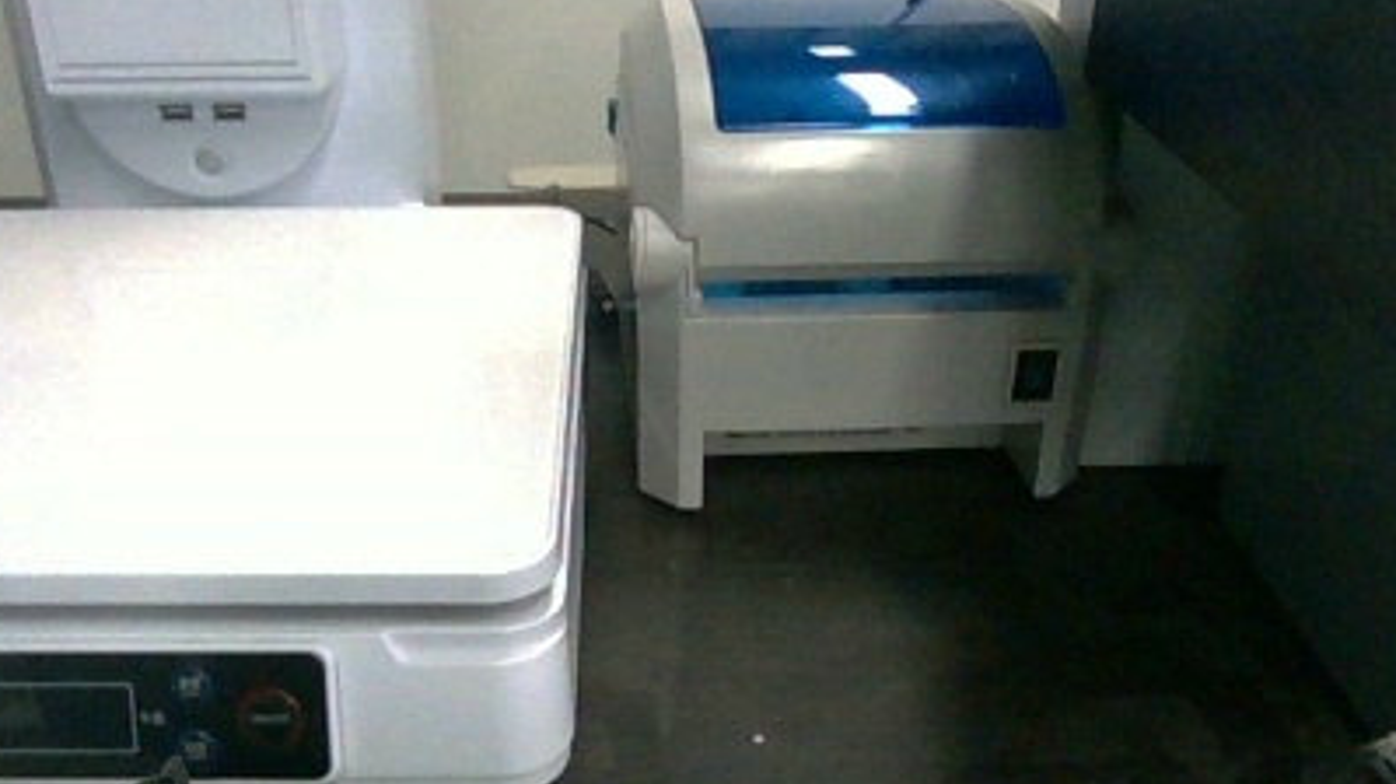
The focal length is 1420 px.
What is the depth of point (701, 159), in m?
0.49
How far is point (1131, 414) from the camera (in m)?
0.56
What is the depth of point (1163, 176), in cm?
50.4
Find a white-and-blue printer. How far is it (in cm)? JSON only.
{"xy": [865, 169], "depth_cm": 49.2}
